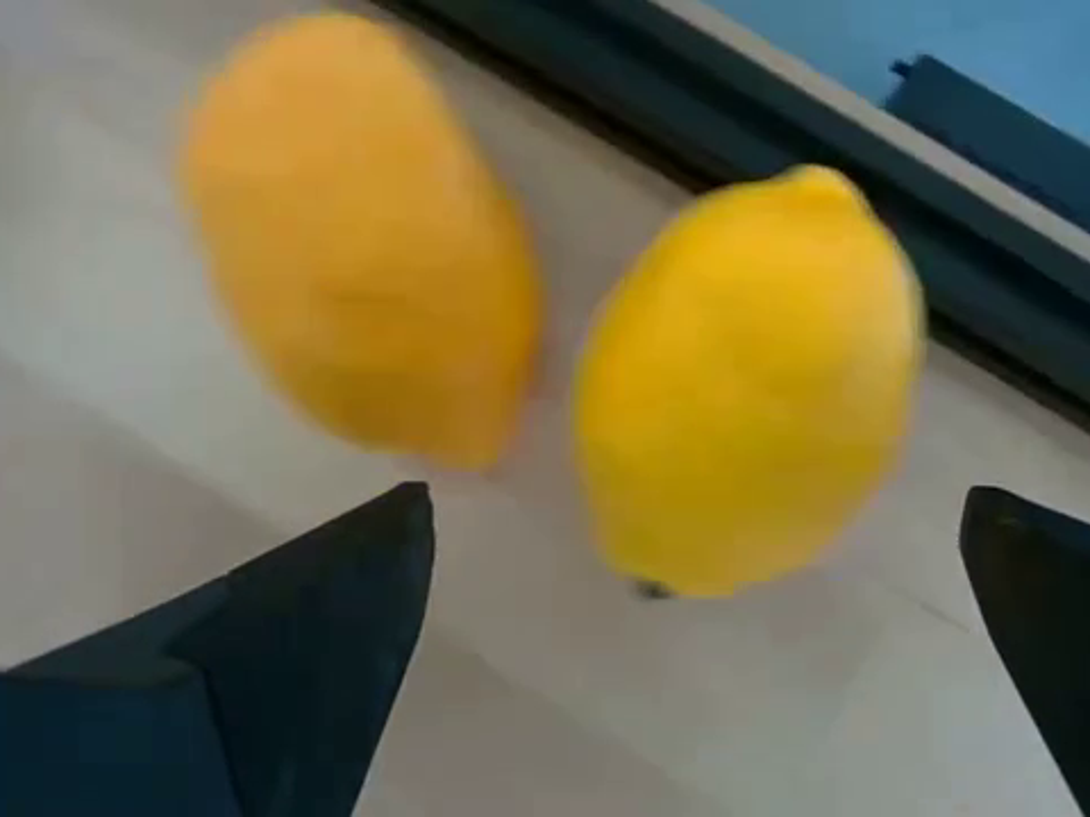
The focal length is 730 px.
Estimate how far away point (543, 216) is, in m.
0.146
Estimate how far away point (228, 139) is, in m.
0.106
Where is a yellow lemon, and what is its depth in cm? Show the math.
Pixel: (752, 350)
Edges: (699, 203), (802, 563)
Span in the image = sqrt((802 - 699)^2 + (563 - 203)^2) = 374 px
Physical span ≈ 5.8 cm
Distance from the camera = focal length * physical span / span in the image = 730 * 5.8 / 374 = 11.3 cm
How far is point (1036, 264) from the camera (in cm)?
13.4
